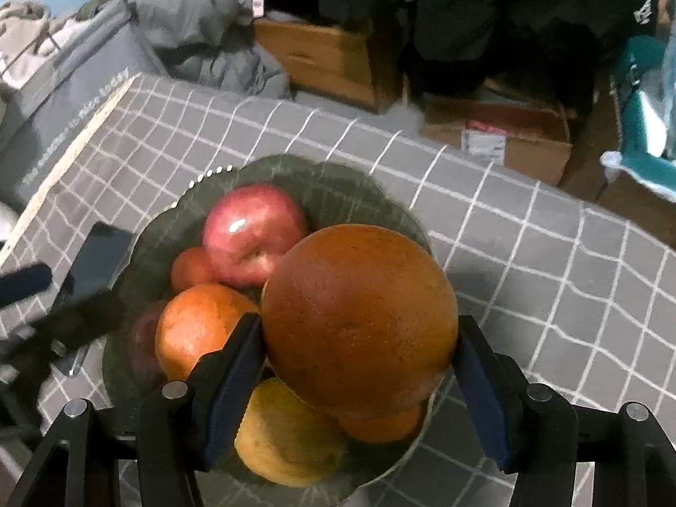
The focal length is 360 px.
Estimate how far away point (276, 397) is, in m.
0.159
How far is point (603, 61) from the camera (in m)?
0.379
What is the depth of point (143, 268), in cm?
24.5
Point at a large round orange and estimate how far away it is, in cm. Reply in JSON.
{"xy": [359, 314], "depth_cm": 9.0}
